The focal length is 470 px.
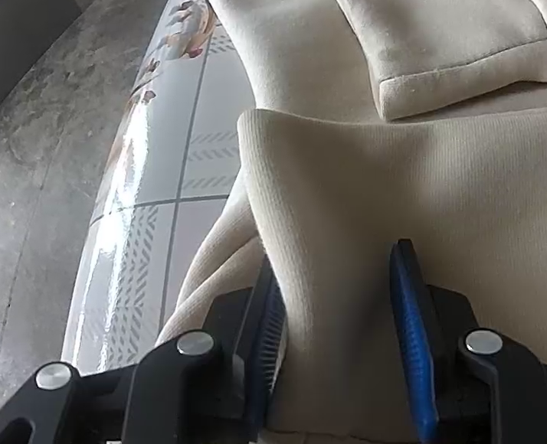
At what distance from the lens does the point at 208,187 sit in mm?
150

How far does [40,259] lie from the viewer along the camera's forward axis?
900mm

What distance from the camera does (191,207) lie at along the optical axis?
150 mm

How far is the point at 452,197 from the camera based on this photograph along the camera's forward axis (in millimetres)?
109

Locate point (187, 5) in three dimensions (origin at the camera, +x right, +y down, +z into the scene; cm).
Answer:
(-4.5, -10.3, 21.0)

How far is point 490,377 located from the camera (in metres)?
0.069

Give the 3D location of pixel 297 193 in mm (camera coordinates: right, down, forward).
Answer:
(6, -7, 108)

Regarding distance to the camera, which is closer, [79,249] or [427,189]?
[427,189]

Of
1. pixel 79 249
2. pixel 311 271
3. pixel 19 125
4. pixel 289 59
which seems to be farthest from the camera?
pixel 19 125

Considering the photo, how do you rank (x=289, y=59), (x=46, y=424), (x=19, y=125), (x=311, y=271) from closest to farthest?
1. (x=46, y=424)
2. (x=311, y=271)
3. (x=289, y=59)
4. (x=19, y=125)

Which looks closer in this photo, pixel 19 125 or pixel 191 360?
pixel 191 360

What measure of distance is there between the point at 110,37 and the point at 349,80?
122.4 centimetres

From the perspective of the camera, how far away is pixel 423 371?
0.244 feet

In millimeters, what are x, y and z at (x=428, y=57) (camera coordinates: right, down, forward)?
(47, -50, 132)

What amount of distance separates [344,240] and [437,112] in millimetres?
56

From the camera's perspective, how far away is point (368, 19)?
14.7 cm

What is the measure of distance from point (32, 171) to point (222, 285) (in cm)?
109.2

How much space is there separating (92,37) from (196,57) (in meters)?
1.235

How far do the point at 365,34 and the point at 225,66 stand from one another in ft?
0.185

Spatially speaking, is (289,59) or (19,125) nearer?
(289,59)

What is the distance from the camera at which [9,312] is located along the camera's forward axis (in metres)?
0.866

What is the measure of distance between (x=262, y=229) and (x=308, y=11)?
0.320 ft

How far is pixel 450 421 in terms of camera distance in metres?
0.066
